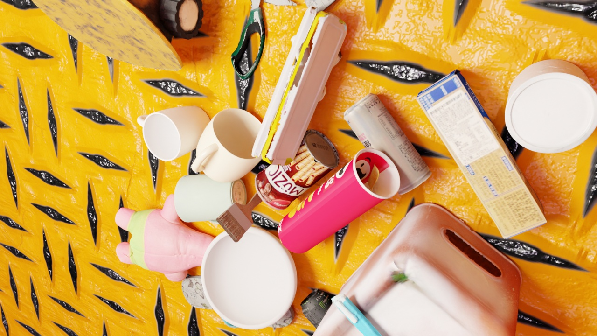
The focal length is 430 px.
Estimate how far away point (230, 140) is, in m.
0.627
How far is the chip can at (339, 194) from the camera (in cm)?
61.1
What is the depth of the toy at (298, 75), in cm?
61.3
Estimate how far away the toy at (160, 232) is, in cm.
83.0
